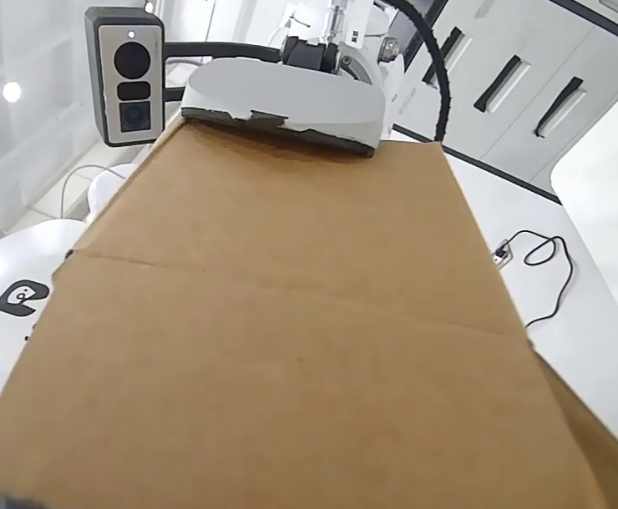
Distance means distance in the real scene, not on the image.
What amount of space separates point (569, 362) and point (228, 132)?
1444 millimetres

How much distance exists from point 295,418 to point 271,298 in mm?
19

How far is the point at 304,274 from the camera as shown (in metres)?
0.069

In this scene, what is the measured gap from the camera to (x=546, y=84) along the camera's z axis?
0.884 m

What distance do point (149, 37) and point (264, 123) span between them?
12.2 cm

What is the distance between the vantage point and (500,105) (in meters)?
0.931

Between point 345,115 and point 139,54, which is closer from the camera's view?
point 345,115

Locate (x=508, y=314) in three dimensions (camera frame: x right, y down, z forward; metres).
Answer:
(0.033, 0.010, 0.071)

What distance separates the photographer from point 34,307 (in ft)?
0.855

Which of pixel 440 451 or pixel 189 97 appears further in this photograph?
pixel 189 97

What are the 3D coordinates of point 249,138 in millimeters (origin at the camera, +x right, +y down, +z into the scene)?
(-17, -31, 106)

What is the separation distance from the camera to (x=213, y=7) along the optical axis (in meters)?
6.096

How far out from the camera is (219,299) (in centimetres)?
6.3

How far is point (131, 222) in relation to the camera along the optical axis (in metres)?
0.071

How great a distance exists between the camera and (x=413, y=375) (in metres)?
0.059

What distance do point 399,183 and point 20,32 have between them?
556.6cm

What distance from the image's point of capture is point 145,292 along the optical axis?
6.1 centimetres

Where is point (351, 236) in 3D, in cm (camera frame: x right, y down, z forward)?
(0.7, -0.3, 7.9)

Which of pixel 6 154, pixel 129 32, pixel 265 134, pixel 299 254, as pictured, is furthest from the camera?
pixel 6 154

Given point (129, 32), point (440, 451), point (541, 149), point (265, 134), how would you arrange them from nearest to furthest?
point (440, 451) < point (265, 134) < point (129, 32) < point (541, 149)

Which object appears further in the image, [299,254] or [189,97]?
[189,97]

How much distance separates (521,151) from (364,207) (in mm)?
1073

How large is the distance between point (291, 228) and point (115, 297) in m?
0.034
